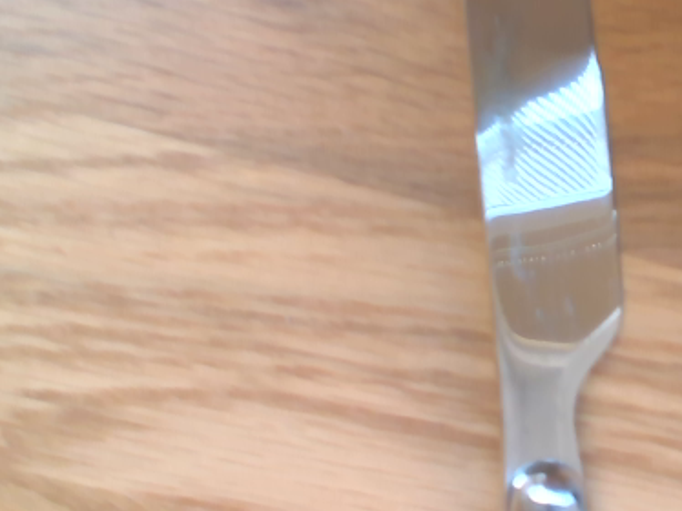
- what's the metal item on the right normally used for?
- It's normally used for cutting or spreading food at a meal.
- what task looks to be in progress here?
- Nothing is clearly being done, though the camera may be lining up to pick up the item on the surface.
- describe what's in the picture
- A slightly blurry close-up of a shiny metal table knife lying on a light brown wood-grain surface, with part of its blade and handle out of frame.
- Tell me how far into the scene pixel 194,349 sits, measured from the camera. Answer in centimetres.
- 14.7 centimeters.
